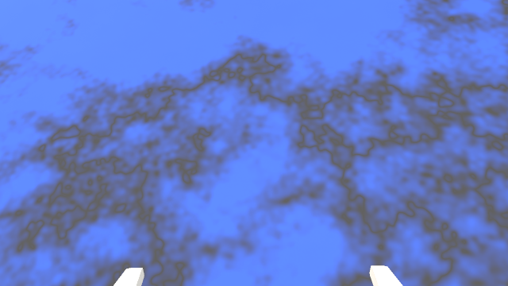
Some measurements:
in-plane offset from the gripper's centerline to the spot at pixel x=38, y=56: 14.6 cm to the left, 2.7 cm up
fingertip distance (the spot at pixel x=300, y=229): 5.7 cm
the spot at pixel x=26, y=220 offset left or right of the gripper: 11.8 cm to the left
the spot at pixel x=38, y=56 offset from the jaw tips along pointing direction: 15.9 cm
